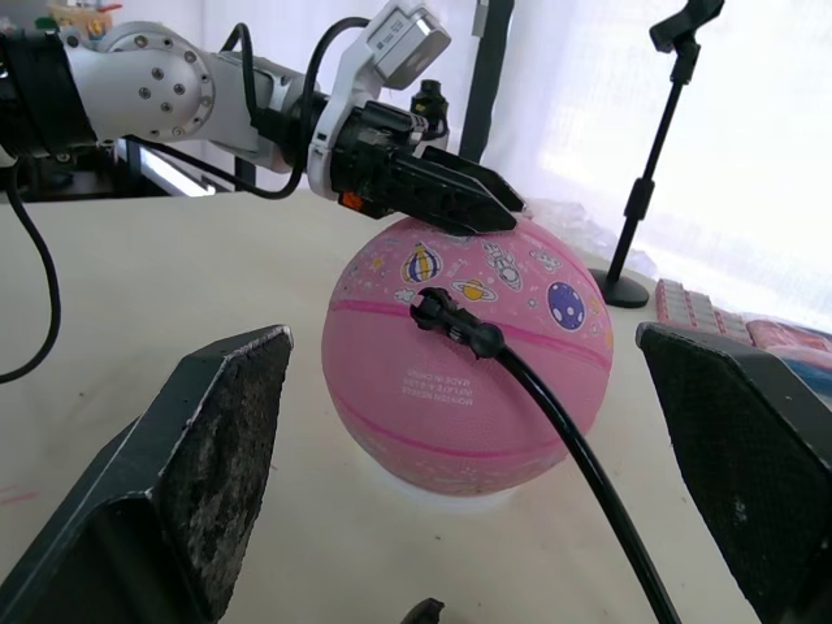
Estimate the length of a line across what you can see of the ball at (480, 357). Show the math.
Actual span ≈ 15.9 cm
Endpoints: (323, 357), (611, 357)
Span in the image = 611 - 323 = 288 px
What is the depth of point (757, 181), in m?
0.726
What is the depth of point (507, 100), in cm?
101.6
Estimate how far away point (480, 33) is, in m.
0.989
